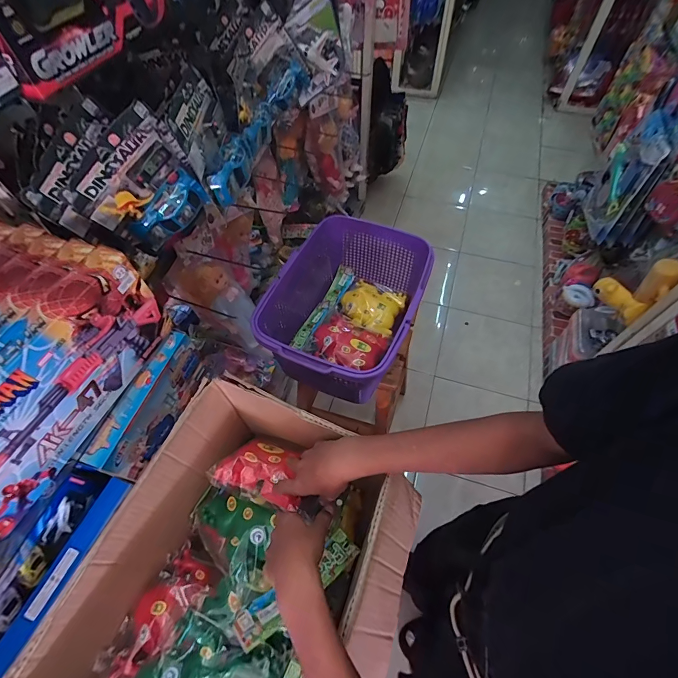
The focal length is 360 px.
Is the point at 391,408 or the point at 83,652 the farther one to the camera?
the point at 391,408

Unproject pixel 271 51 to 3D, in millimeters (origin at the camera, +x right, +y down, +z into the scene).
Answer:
(-164, -696, 871)

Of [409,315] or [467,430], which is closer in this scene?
[467,430]

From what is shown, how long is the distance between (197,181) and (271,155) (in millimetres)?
720

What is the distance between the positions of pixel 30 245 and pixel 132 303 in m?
0.17

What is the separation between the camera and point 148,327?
0.64m

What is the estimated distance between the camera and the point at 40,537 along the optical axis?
0.64 m

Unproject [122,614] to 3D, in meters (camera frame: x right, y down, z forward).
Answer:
(-0.298, 0.380, 0.495)

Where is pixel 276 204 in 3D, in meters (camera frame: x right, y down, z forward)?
(-0.239, -0.518, 1.388)

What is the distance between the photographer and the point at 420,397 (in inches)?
61.42

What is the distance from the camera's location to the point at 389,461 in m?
0.42

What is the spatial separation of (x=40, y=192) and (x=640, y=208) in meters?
1.62

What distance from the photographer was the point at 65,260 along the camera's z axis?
1.767 ft

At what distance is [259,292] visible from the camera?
1639mm

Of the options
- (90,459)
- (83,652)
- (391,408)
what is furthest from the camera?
(391,408)

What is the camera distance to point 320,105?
1393mm

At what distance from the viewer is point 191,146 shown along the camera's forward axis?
0.63m

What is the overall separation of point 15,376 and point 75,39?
40.6 cm

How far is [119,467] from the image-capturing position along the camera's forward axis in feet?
2.06

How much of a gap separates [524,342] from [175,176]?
1.66 meters

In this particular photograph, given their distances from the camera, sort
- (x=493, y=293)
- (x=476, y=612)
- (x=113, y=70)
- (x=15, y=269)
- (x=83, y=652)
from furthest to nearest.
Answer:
(x=493, y=293), (x=113, y=70), (x=15, y=269), (x=83, y=652), (x=476, y=612)

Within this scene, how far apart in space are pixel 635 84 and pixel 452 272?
3.216 ft

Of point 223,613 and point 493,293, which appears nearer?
point 223,613
